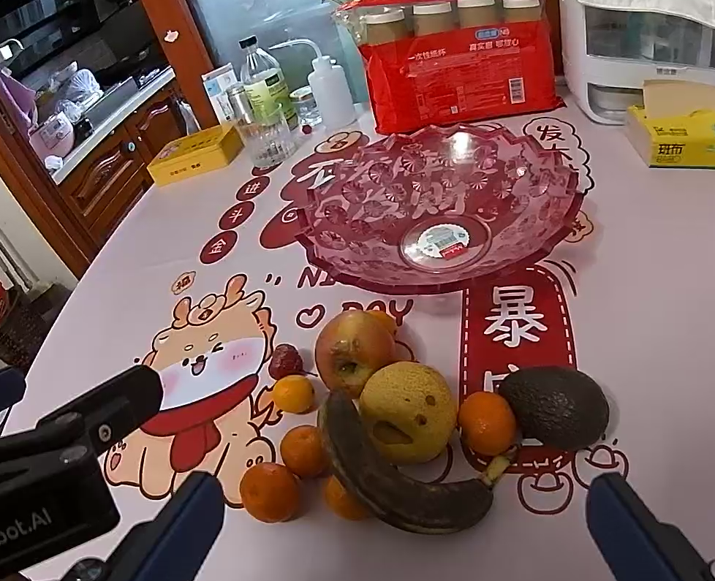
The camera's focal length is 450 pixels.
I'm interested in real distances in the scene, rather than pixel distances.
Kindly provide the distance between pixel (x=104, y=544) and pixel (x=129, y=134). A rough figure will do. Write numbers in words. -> One hundred seventy-three centimetres.
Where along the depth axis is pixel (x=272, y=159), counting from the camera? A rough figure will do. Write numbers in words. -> Seventy-one centimetres.
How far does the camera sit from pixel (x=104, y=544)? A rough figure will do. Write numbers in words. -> Thirty-two centimetres.
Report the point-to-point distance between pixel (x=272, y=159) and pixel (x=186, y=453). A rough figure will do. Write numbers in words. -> Fifty centimetres.
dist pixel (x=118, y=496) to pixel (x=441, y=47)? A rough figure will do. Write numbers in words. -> Sixty-seven centimetres.
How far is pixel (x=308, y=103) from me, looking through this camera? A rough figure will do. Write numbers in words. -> Seventy-six centimetres.
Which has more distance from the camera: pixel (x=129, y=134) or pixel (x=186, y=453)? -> Pixel (x=129, y=134).
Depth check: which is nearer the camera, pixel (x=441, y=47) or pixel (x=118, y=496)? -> Pixel (x=118, y=496).
